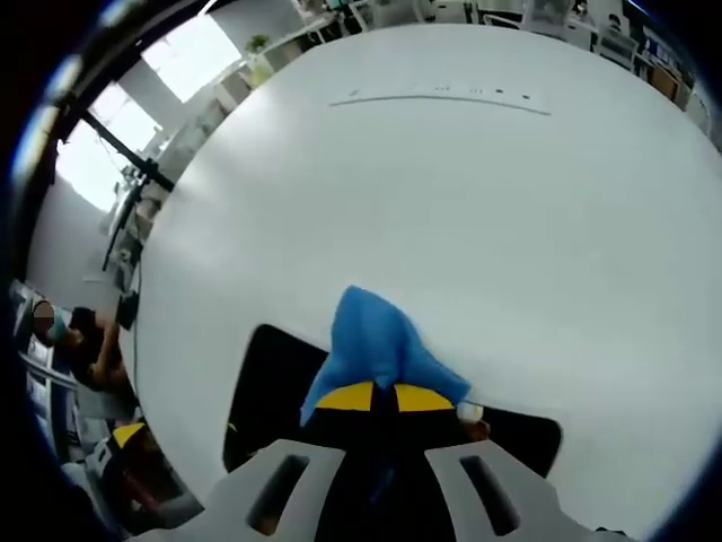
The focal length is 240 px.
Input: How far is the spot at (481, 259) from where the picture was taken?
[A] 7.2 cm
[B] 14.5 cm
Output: [B]
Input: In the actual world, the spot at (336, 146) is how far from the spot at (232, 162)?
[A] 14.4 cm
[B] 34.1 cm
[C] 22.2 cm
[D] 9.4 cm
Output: [C]
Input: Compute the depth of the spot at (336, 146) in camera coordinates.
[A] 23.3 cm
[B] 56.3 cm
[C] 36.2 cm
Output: [A]
